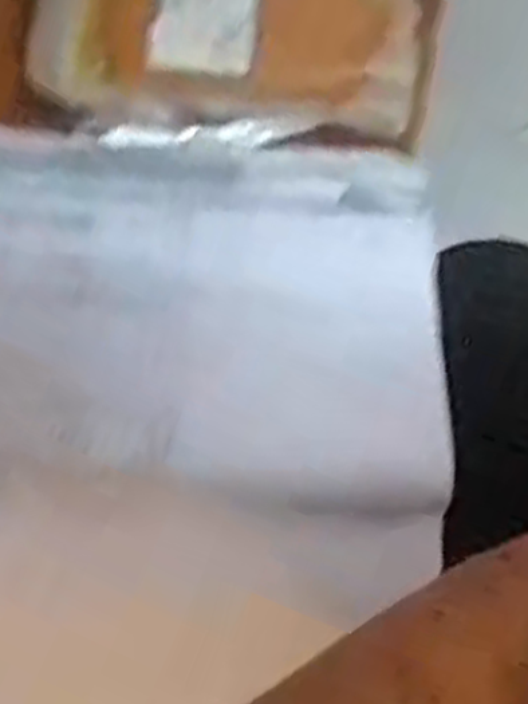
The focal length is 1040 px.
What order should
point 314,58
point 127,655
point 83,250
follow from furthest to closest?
point 314,58 > point 83,250 > point 127,655

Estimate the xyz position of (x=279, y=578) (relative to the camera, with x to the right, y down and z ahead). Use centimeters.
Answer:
(0.7, 9.9, 44.6)

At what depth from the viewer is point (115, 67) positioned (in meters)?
0.63

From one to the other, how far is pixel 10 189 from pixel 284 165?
14.4 centimetres

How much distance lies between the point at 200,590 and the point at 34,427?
0.10 meters

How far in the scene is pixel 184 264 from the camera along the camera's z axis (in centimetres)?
52.4

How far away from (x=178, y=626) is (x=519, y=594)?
17.4 centimetres

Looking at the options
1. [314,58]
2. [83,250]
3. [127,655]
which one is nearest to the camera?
[127,655]

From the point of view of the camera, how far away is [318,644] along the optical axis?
0.44m

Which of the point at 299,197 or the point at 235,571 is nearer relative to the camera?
the point at 235,571

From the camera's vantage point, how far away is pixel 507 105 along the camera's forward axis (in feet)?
5.93

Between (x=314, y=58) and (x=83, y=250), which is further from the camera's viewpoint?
(x=314, y=58)

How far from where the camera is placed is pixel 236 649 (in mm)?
447

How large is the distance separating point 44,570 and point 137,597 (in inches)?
1.68

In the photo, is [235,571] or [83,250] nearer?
[235,571]

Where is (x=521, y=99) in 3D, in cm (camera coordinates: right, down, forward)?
(42.7, -41.2, 179.3)

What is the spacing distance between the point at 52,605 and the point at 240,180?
24.2 centimetres

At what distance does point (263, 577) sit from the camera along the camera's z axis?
44.8 centimetres

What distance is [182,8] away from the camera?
627 millimetres

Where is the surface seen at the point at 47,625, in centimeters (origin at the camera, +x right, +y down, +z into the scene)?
(-9.6, 12.1, 44.8)

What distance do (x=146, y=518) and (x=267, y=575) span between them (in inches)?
2.31

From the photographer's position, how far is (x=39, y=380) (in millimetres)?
462

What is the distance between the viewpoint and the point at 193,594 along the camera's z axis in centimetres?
45.1
